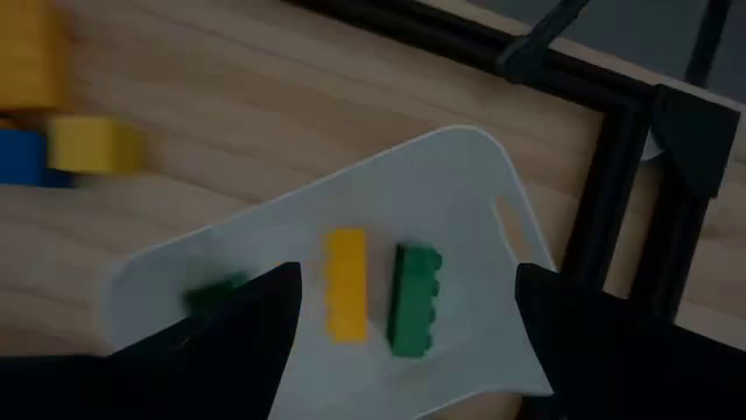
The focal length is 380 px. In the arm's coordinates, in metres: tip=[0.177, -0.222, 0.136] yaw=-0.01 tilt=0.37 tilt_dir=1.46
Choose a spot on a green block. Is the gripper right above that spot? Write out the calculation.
Green block: pixel (417, 258)
Going straight down, the gripper lands at: (385, 242)
Offset right in the image: about 0.017 m
Offset up in the image: about -0.008 m
Image right, in the arm's axes = (cos(yaw), sin(yaw)) = (cos(-0.01), sin(-0.01)) = (1.000, -0.010)
Image up, in the arm's axes = (-sin(yaw), cos(yaw)) = (0.010, 1.000)
Move = offset right * image right + offset up * image up = 0.017 * (1.000, -0.010) + (-0.008) * (0.010, 1.000) = (0.017, -0.008) m
Target = tip + move = (0.177, -0.222) + (0.017, -0.008) = (0.194, -0.230) m
Length of the move = sqrt(0.017^2 + (-0.008)^2) = 0.019 m
Lined up (within 0.02 m)? 0.019 < 0.02, so yes
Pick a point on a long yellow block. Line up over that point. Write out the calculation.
Long yellow block: pixel (32, 36)
Going straight down, the gripper lands at: (385, 242)
Offset right in the image: about -0.203 m
Offset up in the image: about 0.118 m
Image right, in the arm's axes = (cos(yaw), sin(yaw)) = (cos(-0.01), sin(-0.01)) = (1.000, -0.010)
Image up, in the arm's axes = (-sin(yaw), cos(yaw)) = (0.010, 1.000)
Move = offset right * image right + offset up * image up = -0.203 * (1.000, -0.010) + 0.118 * (0.010, 1.000) = (-0.202, 0.120) m
Target = tip + move = (0.177, -0.222) + (-0.202, 0.120) = (-0.025, -0.102) m
Length of the move = sqrt((-0.202)^2 + 0.120^2) = 0.235 m
Lined up before the move (within 0.02 m)? 0.235 >= 0.02, so no
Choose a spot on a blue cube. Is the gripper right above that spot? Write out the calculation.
Blue cube: pixel (25, 170)
Going straight down, the gripper lands at: (385, 242)
Offset right in the image: about -0.201 m
Offset up in the image: about 0.042 m
Image right, in the arm's axes = (cos(yaw), sin(yaw)) = (cos(-0.01), sin(-0.01)) = (1.000, -0.010)
Image up, in the arm's axes = (-sin(yaw), cos(yaw)) = (0.010, 1.000)
Move = offset right * image right + offset up * image up = -0.201 * (1.000, -0.010) + 0.042 * (0.010, 1.000) = (-0.201, 0.044) m
Target = tip + move = (0.177, -0.222) + (-0.201, 0.044) = (-0.024, -0.178) m
Length of the move = sqrt((-0.201)^2 + 0.044^2) = 0.206 m
Lined up (within 0.02 m)? 0.206 >= 0.02, so no
